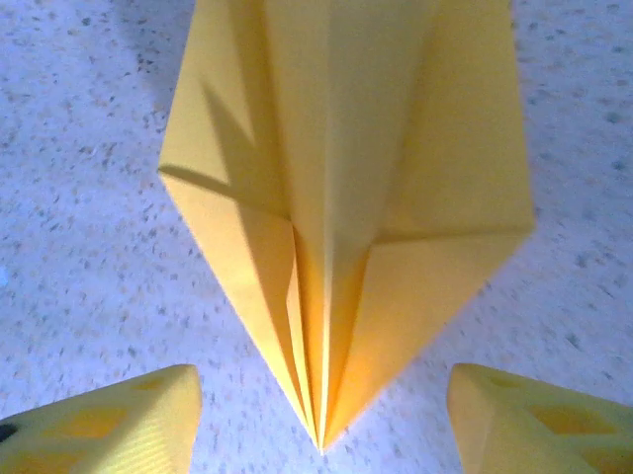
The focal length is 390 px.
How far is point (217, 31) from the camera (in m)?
0.129
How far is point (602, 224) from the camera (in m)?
0.143
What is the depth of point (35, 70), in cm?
16.4
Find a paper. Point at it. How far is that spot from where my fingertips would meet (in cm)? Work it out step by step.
Where the fingertips would meet: at (323, 384), depth ≈ 9.3 cm
Paper: at (343, 168), depth ≈ 12.8 cm
Forward = object depth - fingertip depth = 12.8 - 9.3 = 3.5 cm
Right of the fingertips ≈ 0.7 cm
Down from the fingertips ≈ -5.9 cm
Total distance = sqrt(forward^2 + right^2 + down^2) = sqrt(3.5^2 + 0.7^2 + (-5.9)^2) = 6.9 cm
